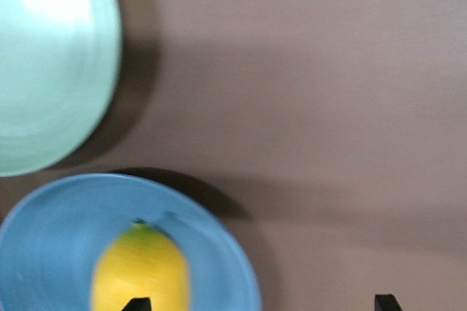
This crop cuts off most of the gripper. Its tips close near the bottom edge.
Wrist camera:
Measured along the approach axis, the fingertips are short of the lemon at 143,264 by 3.0in.
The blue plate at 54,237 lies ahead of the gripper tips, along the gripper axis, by 4.7in.
